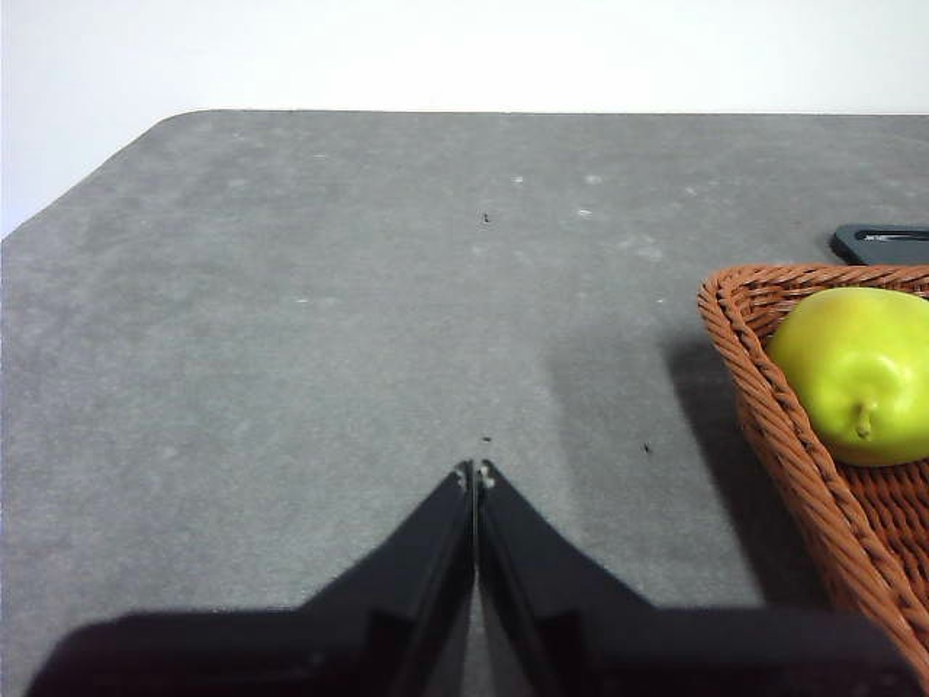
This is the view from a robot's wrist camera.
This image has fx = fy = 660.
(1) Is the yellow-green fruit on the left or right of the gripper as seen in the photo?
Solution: right
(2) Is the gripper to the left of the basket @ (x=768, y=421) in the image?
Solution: Yes.
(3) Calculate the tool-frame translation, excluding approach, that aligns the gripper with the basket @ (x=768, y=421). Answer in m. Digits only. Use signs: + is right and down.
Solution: 0.101, 0.032
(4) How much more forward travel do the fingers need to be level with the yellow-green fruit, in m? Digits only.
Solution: 0.105
